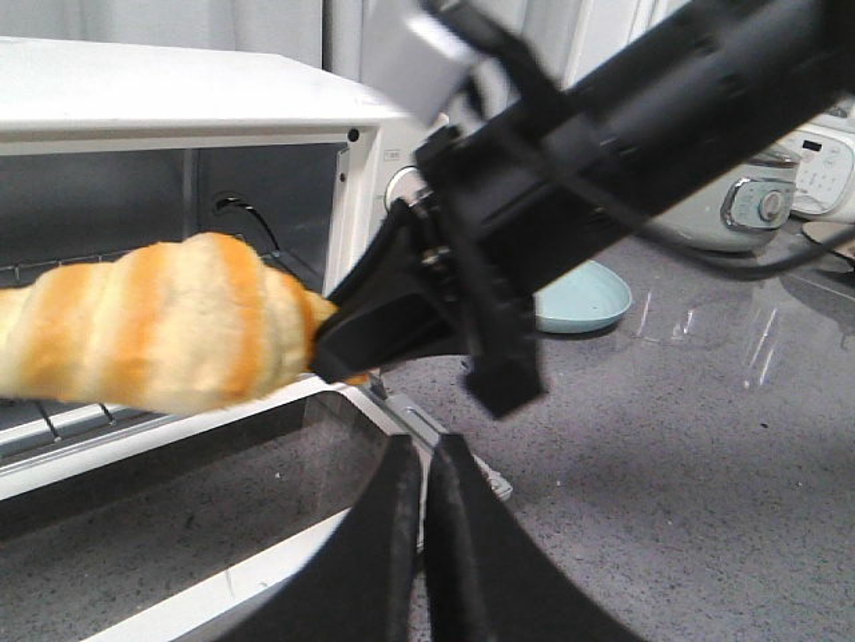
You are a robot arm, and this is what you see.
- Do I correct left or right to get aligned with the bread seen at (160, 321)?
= left
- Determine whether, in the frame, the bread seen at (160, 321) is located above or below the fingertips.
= above
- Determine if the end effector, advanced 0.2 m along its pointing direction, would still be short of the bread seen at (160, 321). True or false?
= false
